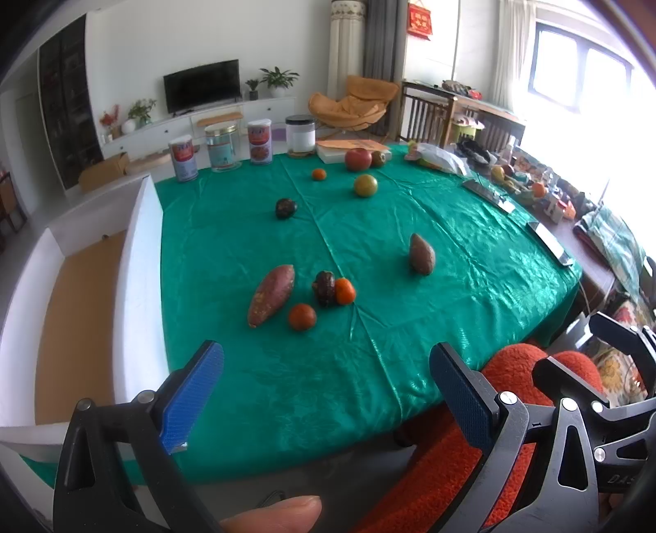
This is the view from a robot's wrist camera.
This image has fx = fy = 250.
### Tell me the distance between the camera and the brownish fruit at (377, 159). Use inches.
23.9

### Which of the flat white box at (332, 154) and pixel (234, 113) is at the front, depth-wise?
flat white box at (332, 154)

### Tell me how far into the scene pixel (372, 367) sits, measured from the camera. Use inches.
10.3

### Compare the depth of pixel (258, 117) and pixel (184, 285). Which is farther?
pixel (258, 117)

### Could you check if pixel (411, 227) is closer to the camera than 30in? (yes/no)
yes

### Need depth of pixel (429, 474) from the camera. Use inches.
6.5

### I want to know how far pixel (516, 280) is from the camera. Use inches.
14.1

